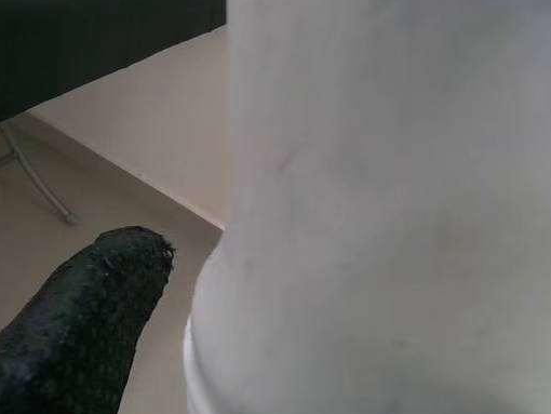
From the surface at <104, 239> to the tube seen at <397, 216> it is 5.7 cm.
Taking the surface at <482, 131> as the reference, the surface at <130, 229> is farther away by 3.2 cm.
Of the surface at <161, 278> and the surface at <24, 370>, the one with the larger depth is the surface at <161, 278>.
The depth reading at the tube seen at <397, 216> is 6.9 cm.
